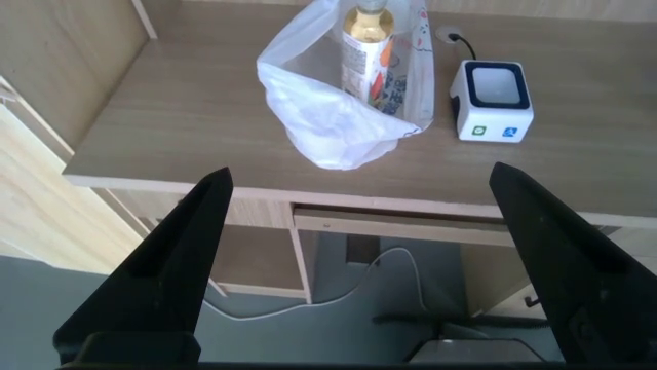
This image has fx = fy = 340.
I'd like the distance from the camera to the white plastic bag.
43.5cm
